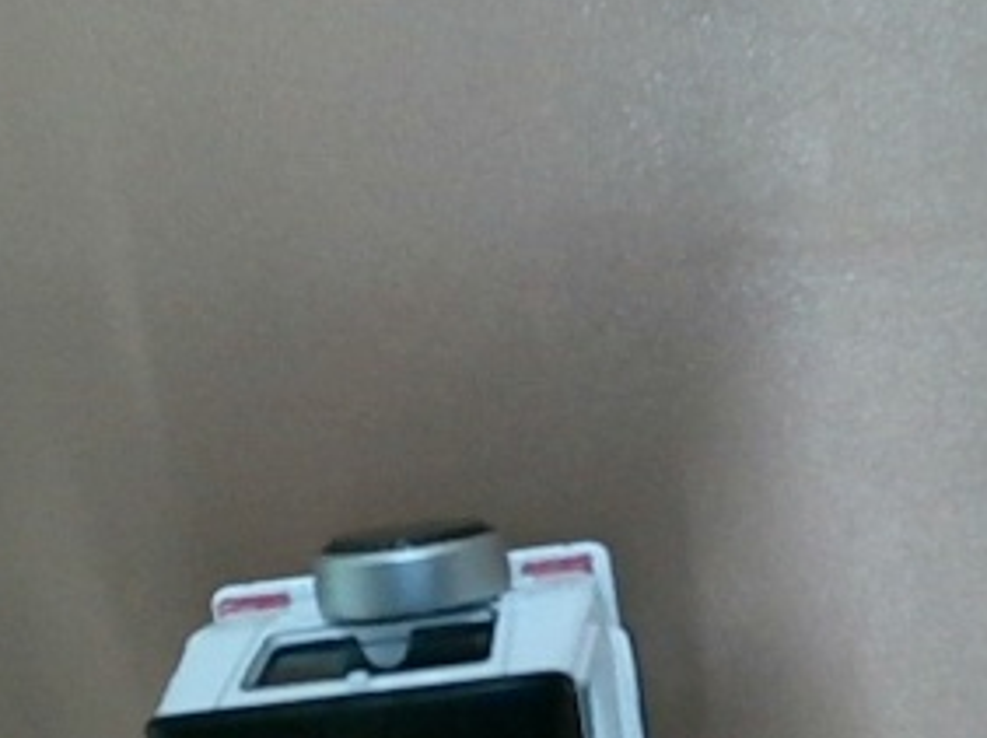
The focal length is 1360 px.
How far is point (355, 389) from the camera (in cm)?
18.4
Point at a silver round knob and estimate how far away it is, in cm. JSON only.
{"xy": [414, 568], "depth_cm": 14.5}
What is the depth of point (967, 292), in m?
0.18
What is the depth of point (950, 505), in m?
0.18
